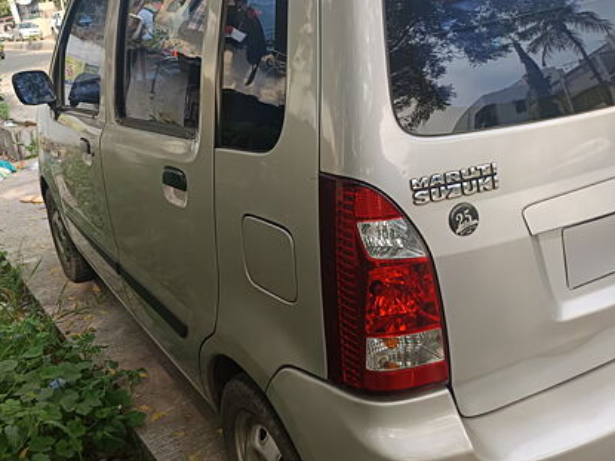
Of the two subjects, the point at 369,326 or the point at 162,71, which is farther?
the point at 162,71

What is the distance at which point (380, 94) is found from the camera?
131 centimetres

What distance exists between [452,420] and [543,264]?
1.23ft

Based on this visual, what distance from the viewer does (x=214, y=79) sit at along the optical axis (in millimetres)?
1774

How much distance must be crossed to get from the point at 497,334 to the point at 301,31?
2.49ft

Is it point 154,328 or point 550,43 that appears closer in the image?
point 550,43

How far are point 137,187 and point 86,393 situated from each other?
92 cm

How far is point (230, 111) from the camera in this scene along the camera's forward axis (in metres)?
1.71

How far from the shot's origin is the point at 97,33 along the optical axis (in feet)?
9.16

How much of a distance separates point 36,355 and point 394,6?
2.19 metres

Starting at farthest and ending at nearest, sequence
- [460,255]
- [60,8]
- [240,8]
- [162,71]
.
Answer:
1. [60,8]
2. [162,71]
3. [240,8]
4. [460,255]

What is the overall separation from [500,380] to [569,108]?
0.60m

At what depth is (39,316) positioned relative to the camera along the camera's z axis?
12.0 feet

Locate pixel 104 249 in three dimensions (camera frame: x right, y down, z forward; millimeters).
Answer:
(-948, 90, 3005)

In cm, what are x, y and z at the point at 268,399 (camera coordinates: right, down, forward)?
(-10, 43, 168)

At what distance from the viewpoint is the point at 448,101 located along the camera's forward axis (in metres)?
1.37

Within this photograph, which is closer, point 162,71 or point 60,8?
point 162,71

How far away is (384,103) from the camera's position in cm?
132

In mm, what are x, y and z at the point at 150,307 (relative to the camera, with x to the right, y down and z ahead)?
(-611, 300, 2516)

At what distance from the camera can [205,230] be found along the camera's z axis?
185 centimetres

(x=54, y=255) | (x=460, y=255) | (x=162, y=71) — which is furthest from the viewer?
(x=54, y=255)

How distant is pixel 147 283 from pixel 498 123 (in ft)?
5.07

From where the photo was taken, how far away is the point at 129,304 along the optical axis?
9.45 ft
